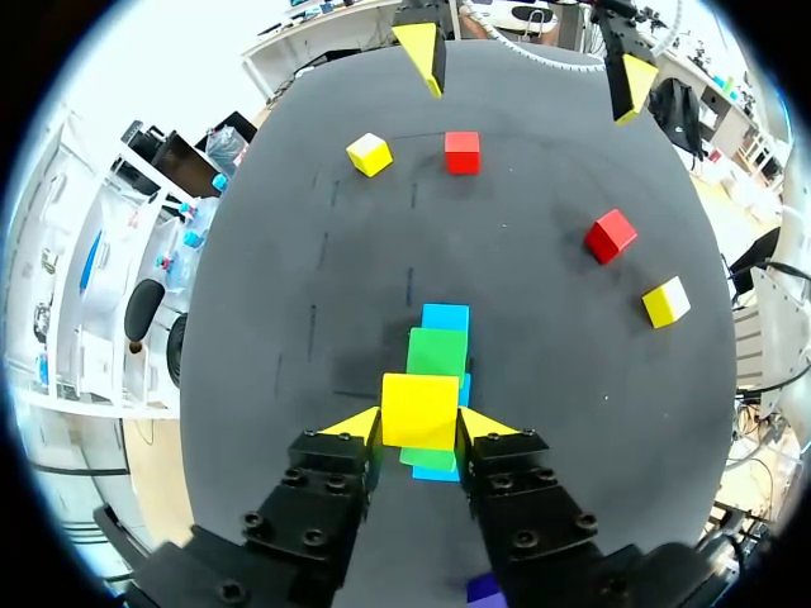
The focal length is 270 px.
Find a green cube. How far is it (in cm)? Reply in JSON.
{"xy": [437, 351], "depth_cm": 13.5}
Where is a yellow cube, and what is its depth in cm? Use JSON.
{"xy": [370, 155], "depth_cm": 22.2}
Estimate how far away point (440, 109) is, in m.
0.262
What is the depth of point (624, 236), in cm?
15.8
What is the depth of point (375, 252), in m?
0.223
